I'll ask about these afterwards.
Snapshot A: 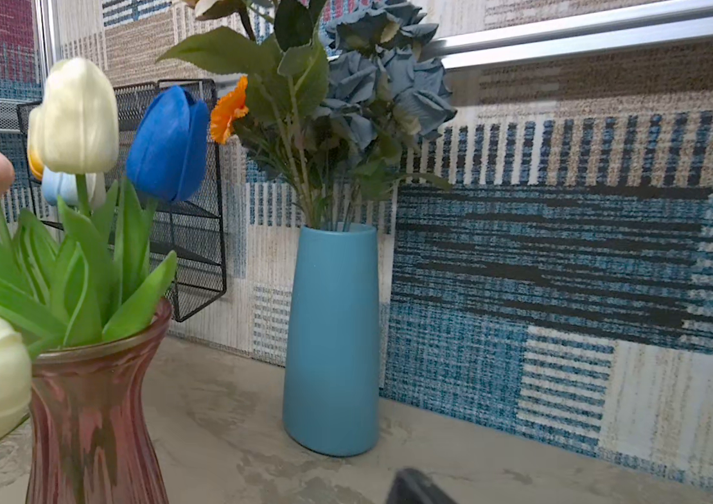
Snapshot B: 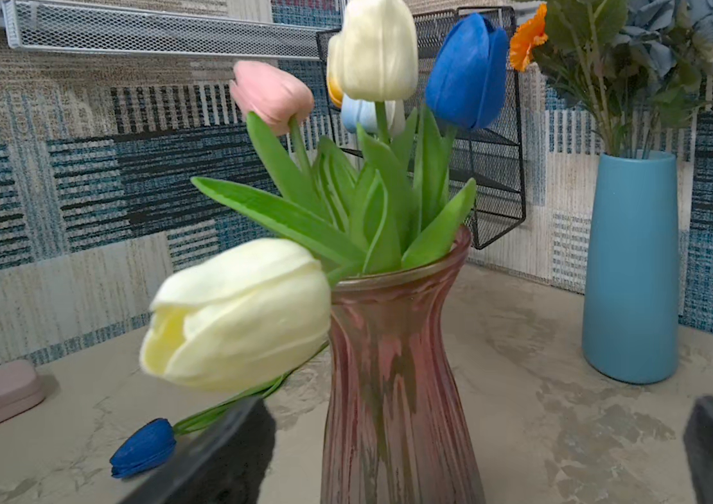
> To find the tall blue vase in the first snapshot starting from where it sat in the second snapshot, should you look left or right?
Left.
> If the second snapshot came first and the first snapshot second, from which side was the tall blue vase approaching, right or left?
Right.
